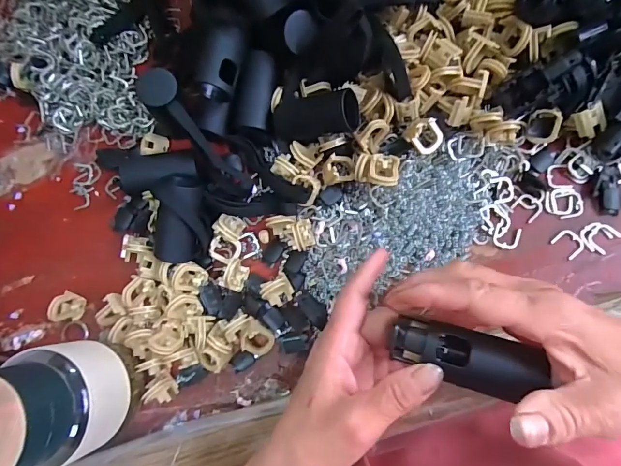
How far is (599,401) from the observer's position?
0.517ft

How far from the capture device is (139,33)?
347 mm

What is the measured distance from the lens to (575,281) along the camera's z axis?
272 millimetres

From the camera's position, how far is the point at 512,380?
18.8 centimetres

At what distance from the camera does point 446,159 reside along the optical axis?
0.287m

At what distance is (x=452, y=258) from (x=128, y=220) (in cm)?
26.6

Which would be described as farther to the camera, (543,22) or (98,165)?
(98,165)

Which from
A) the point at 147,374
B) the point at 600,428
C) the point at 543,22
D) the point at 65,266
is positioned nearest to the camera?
the point at 600,428

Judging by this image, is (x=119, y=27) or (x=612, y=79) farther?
(x=119, y=27)

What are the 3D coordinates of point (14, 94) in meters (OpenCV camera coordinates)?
(-0.283, -0.132, 0.361)

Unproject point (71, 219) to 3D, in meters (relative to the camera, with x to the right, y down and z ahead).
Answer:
(-0.213, -0.012, 0.337)

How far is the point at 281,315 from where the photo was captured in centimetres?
29.6

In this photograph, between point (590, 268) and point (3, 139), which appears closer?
point (590, 268)

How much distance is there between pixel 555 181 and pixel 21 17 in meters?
0.495

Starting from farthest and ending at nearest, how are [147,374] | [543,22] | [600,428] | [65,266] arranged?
[65,266] > [147,374] > [543,22] > [600,428]

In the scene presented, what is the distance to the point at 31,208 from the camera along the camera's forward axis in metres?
0.348

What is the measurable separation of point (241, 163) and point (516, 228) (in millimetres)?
223

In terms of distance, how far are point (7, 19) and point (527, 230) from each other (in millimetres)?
510

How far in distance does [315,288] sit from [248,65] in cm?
18.1

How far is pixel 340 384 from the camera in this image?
0.682ft

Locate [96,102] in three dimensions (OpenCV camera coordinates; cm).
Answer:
(-19.1, -11.7, 33.9)

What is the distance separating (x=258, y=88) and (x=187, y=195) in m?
0.104

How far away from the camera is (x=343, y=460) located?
0.622 ft
